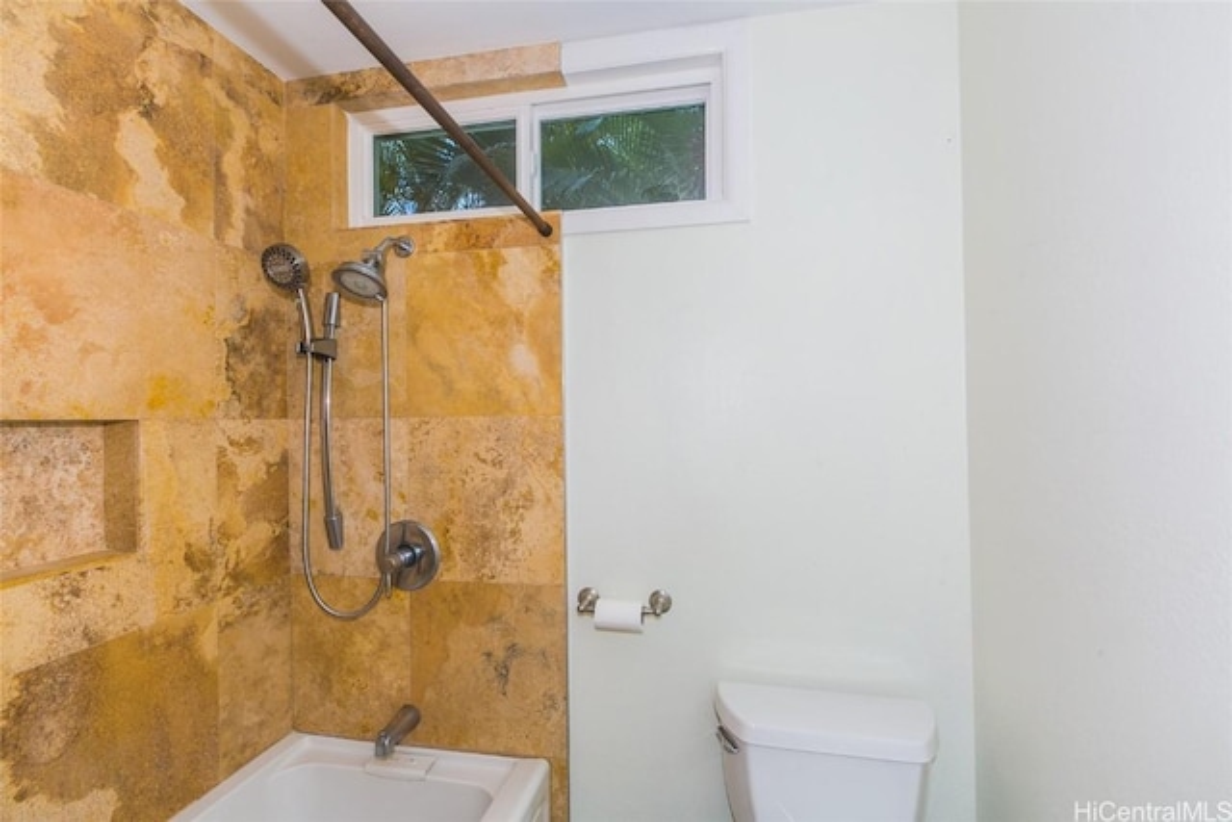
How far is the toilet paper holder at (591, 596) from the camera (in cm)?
139.8
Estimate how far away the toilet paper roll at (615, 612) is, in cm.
137.4
